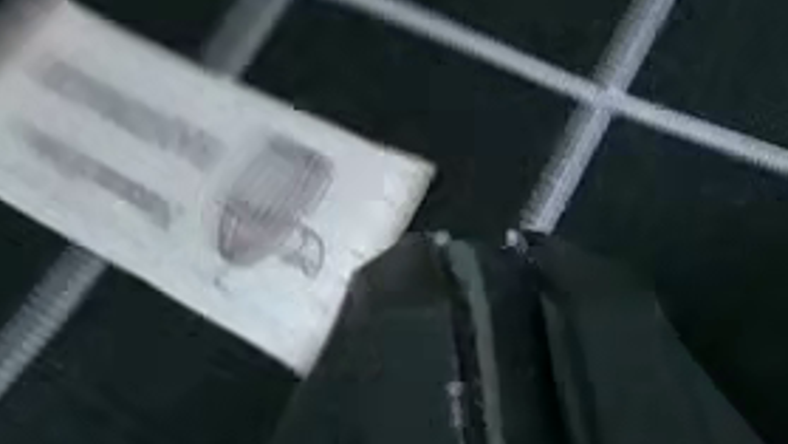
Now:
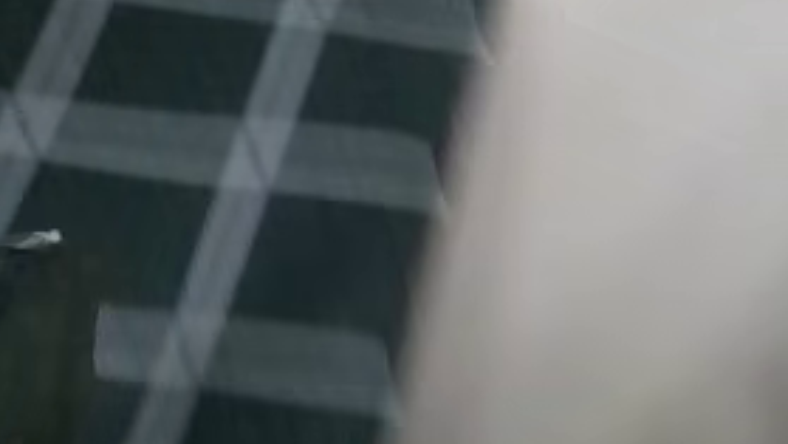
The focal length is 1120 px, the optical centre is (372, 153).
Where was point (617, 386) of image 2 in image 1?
out of view
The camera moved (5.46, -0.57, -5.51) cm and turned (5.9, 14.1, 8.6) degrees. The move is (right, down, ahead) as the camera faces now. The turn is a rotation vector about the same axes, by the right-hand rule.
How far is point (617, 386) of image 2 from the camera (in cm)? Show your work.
Match in image 1: out of view, so can't triangulate
Depth ≈ 14.3 cm
